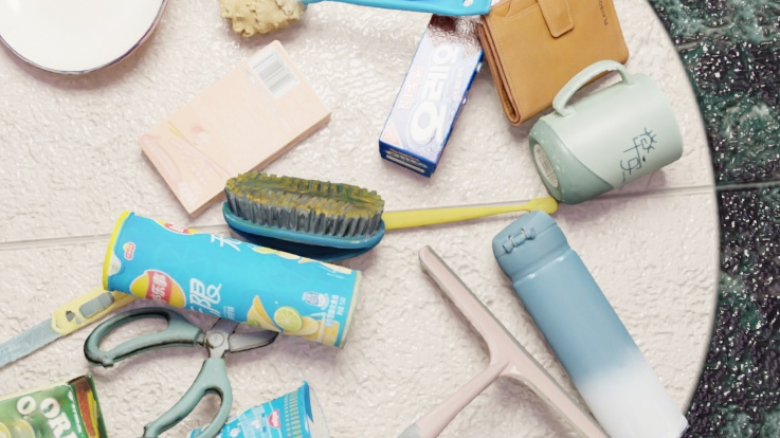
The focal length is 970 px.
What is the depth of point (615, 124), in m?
0.785
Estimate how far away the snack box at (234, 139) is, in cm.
87.4
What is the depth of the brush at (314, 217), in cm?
84.3
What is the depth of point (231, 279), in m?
0.792
